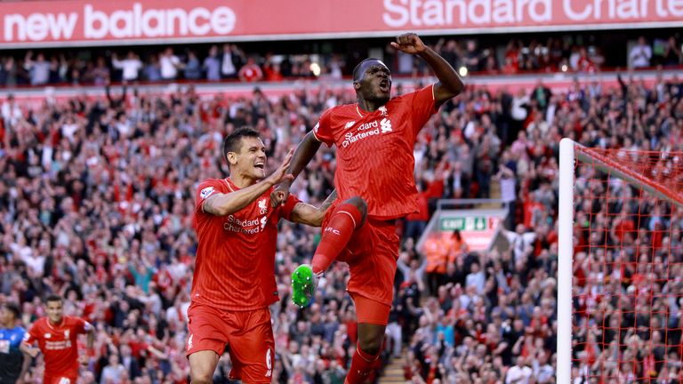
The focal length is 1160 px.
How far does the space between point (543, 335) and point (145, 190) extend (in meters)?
10.2

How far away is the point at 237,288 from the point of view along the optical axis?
28.4 feet

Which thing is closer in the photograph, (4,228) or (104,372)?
(104,372)

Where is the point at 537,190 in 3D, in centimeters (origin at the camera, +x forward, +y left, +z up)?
(2036, -345, 2)

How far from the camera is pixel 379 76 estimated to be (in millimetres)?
8859

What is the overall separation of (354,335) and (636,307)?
4.27m

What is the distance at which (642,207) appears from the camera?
18.3m

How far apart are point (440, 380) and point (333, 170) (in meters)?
7.04

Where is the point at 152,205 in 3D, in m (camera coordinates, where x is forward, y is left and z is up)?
(22.44, 3.66, -0.27)

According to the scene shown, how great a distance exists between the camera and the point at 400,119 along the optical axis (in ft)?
29.2

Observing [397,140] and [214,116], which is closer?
[397,140]

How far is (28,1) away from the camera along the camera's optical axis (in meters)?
30.4

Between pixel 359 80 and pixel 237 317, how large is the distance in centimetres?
204

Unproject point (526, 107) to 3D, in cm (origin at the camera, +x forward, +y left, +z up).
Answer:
(2378, -379, 174)

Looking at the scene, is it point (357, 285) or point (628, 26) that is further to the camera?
point (628, 26)

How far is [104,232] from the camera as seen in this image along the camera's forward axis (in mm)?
22047

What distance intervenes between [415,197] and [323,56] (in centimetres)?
2081

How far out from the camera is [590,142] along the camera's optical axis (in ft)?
69.5

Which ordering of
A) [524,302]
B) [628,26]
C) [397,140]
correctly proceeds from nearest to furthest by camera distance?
[397,140] < [524,302] < [628,26]

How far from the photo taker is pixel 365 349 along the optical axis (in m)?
8.98

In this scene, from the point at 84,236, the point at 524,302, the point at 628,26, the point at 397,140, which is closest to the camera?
the point at 397,140

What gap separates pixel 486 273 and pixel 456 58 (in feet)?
32.2

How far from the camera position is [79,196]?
23.6m
